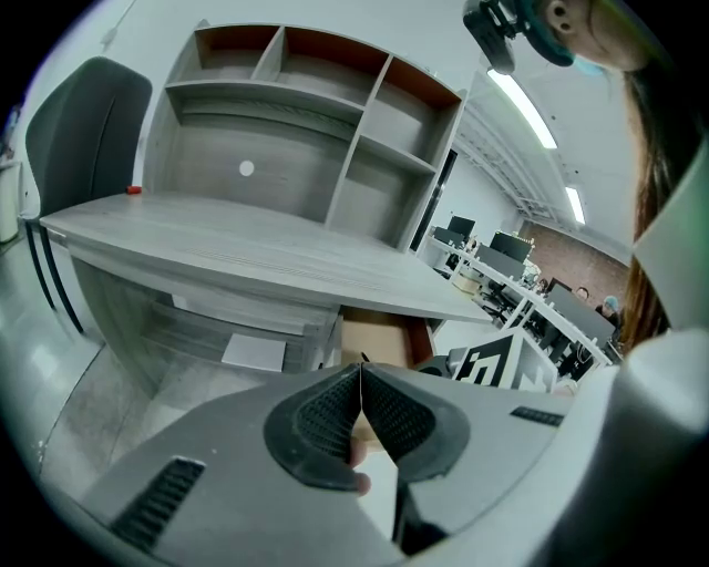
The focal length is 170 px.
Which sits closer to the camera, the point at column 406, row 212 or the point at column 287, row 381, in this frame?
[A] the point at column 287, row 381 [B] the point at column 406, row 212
[A]

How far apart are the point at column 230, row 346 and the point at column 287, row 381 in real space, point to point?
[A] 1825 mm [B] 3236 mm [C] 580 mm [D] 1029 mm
[C]

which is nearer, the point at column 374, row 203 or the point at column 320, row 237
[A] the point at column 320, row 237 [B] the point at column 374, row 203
[A]

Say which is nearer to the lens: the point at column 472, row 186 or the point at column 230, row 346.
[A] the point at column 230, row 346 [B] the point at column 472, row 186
[A]

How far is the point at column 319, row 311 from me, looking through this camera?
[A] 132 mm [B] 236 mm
[B]

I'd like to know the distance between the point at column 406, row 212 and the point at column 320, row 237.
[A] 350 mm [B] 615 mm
[A]

